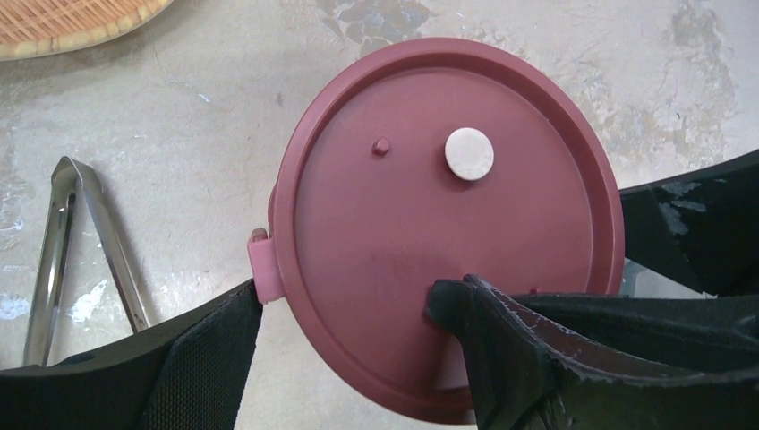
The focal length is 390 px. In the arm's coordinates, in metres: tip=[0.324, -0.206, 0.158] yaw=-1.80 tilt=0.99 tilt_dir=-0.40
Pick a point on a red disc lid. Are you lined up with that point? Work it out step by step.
Red disc lid: at (391, 226)
Going straight down, the gripper lands at: (365, 280)
Gap right in the picture ≈ 0.009 m
Gap up in the picture ≈ 0.020 m
Picture right, in the arm's axes = (cos(yaw), sin(yaw)) = (cos(-1.80), sin(-1.80)) = (-0.227, -0.974)
Picture up, in the arm's axes = (-sin(yaw), cos(yaw)) = (0.974, -0.227)
Move = gap right * picture right + gap up * picture up = 0.009 * (-0.227, -0.974) + 0.020 * (0.974, -0.227) = (0.017, -0.013) m
New position = tip + move = (0.324, -0.206) + (0.017, -0.013) = (0.341, -0.219) m
Length of the move = sqrt(0.017^2 + (-0.013)^2) = 0.021 m
Lined up (within 0.02 m)? 0.021 >= 0.02, so no
